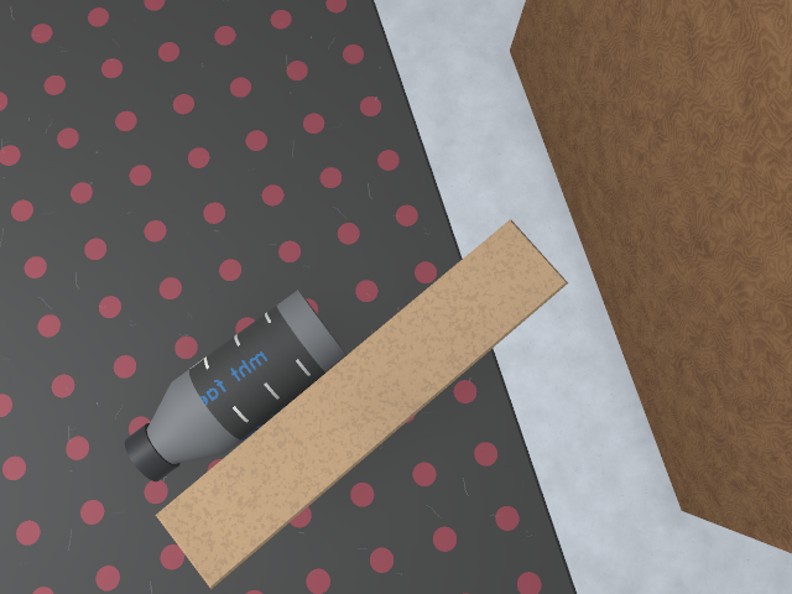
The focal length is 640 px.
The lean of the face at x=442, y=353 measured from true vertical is 90°.
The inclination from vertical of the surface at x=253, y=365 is 87°.
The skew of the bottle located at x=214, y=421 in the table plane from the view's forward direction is 54°.
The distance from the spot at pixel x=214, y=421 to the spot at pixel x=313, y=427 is 6 inches.
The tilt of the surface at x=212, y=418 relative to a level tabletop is 20°.
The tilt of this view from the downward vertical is 9°.
